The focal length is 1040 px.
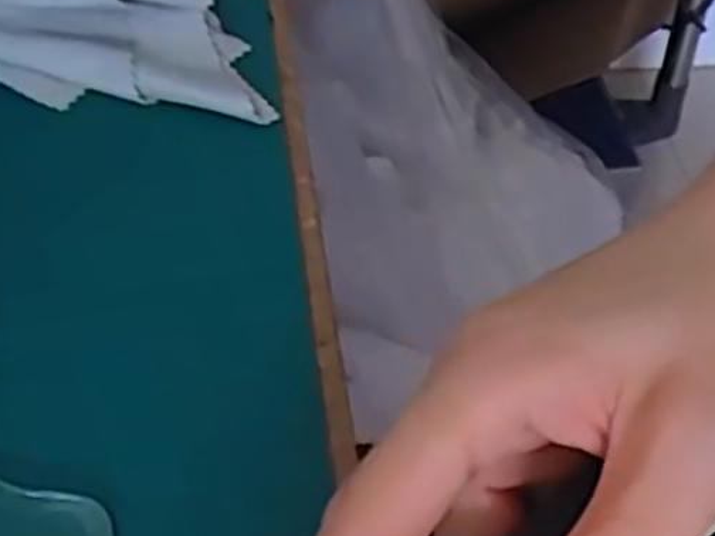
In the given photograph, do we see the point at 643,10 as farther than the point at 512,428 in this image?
Yes

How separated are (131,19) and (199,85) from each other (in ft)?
0.109

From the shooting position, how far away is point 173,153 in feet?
1.047

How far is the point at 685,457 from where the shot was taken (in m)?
0.187

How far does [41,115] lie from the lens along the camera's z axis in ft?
1.062

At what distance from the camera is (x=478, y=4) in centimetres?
113.0

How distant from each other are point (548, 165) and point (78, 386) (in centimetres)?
84.3

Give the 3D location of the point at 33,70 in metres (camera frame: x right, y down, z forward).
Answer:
(-0.102, -0.062, 0.328)

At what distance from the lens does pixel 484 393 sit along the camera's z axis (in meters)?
0.197

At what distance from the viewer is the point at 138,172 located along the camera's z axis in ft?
1.039

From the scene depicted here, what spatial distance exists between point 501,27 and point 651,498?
971 millimetres

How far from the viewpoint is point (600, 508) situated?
0.191 metres

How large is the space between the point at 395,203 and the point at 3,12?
645mm

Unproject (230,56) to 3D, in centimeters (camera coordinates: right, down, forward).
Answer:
(-4.2, -7.0, 34.0)

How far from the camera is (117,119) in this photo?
1.064 feet

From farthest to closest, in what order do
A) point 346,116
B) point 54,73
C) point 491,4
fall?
point 491,4
point 346,116
point 54,73

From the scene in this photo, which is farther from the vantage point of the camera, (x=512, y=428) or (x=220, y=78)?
(x=220, y=78)

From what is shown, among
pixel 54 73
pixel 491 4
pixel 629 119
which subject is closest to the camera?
pixel 54 73

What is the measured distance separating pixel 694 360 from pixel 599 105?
116.5 centimetres

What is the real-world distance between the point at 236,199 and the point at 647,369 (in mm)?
155

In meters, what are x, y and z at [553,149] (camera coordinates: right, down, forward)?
(0.205, -0.123, 1.076)

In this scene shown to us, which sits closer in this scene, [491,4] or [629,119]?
[491,4]

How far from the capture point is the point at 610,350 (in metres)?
0.196
